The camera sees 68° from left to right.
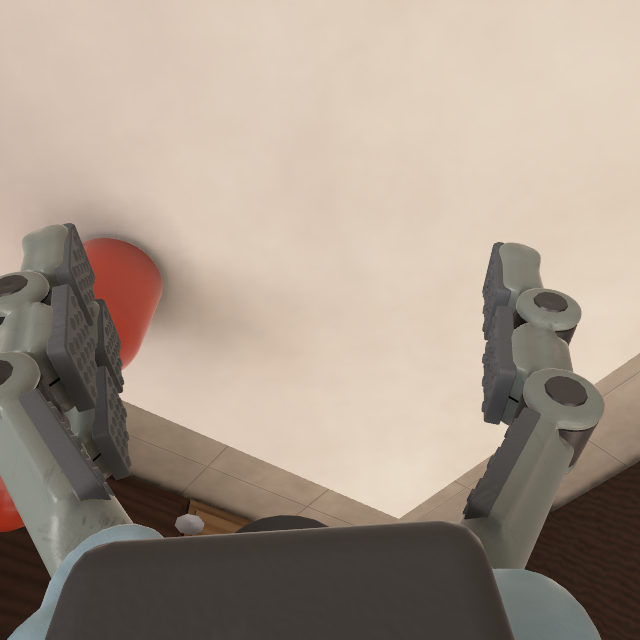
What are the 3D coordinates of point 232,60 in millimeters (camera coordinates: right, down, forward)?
(-56, -167, 302)

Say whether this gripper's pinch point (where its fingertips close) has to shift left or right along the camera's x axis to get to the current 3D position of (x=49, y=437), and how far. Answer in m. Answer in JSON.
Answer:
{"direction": "left", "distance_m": 0.035}

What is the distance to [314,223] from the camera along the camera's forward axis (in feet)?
1.217

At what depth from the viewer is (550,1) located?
29.3 cm

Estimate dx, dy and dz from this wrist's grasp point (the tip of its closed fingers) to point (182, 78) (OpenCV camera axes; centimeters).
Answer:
(-8.2, -14.5, 16.2)

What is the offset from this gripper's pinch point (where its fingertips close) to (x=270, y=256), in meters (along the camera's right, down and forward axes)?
(-0.033, -0.039, 0.241)

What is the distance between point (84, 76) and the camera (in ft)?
0.994

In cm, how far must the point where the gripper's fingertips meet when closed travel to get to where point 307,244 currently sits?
24.1

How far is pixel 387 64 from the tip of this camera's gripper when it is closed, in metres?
0.231

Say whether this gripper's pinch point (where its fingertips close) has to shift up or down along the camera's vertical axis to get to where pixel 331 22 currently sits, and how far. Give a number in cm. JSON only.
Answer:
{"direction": "up", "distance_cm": 17.3}

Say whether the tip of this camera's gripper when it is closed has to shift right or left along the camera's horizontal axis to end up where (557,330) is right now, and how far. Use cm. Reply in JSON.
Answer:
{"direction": "right", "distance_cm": 6.4}

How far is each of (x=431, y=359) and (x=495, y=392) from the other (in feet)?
1.198

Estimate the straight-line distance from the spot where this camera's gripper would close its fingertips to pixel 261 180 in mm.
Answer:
226

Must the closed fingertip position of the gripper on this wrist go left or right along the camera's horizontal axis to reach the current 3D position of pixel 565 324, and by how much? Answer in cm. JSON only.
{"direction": "right", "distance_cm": 6.5}

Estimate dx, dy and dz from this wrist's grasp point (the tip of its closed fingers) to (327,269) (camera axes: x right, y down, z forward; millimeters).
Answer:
(14, -29, 251)

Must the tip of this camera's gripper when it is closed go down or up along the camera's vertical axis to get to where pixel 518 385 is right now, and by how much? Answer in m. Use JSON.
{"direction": "down", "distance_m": 0.027}

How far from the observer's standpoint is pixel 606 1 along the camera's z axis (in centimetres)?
29.5

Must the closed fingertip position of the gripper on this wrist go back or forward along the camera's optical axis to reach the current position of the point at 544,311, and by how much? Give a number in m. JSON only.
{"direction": "back", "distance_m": 0.032}

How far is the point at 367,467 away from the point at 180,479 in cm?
136.6

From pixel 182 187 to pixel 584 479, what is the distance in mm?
2044
